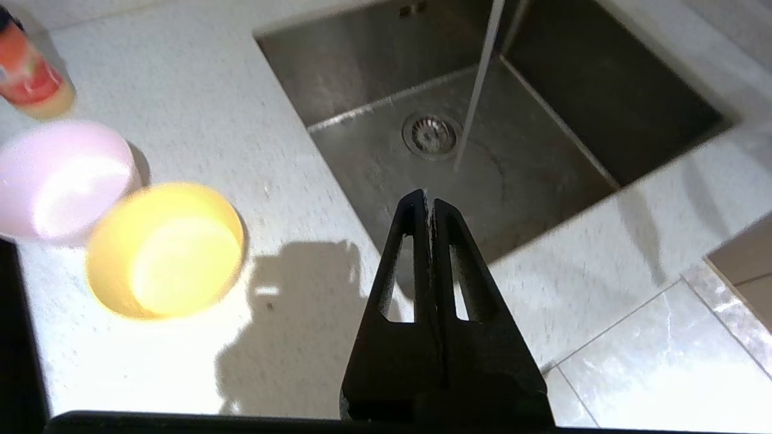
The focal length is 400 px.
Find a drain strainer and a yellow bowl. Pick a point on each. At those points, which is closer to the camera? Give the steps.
Drain strainer: at (430, 130), depth ≈ 73.4 cm
Yellow bowl: at (164, 254), depth ≈ 36.8 cm
Compare the depths: 36.8 < 73.4
Closer to the camera: yellow bowl
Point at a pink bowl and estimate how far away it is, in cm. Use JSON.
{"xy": [68, 167], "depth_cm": 38.0}
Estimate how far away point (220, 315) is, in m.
0.356
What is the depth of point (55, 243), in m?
0.338
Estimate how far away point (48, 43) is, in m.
0.458
